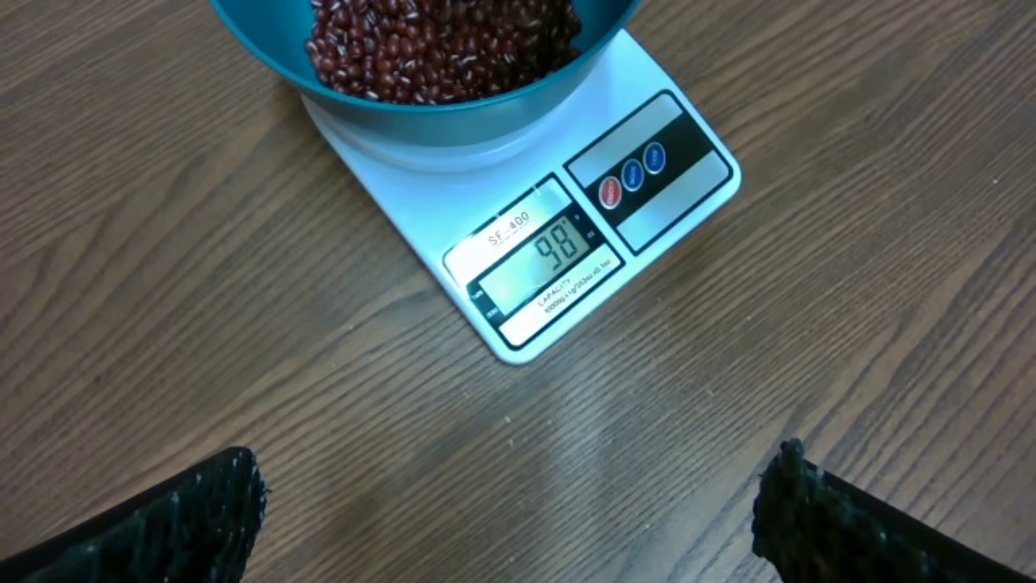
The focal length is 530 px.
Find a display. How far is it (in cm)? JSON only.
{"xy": [559, 245], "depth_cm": 24.7}
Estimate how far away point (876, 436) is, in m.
0.252
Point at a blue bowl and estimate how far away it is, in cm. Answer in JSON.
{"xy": [437, 123], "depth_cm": 18.2}
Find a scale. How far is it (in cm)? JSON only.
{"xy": [541, 212], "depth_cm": 24.7}
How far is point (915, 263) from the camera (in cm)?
26.9
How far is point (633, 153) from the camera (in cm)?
25.5
